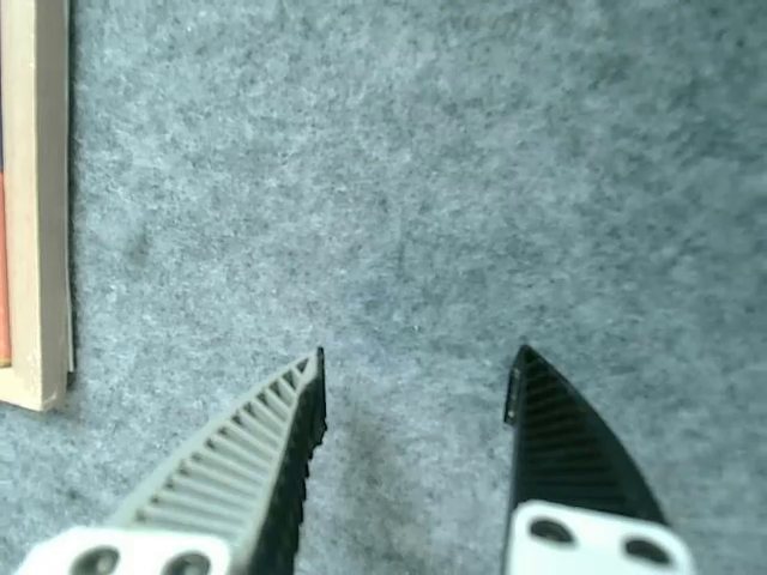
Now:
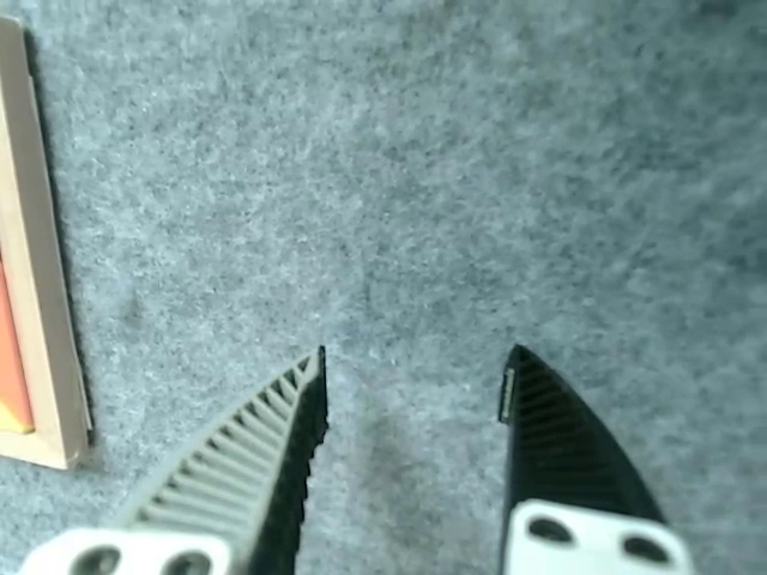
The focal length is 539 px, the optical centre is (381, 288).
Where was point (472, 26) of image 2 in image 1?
out of view
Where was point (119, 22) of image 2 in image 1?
out of view
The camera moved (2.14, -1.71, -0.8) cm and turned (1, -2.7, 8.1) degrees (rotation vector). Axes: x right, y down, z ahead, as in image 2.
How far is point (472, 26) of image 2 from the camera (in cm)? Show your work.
In image 1: out of view, so can't triangulate
Depth ≈ 14.6 cm
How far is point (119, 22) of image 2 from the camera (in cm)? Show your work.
In image 1: out of view, so can't triangulate
Depth ≈ 17.2 cm
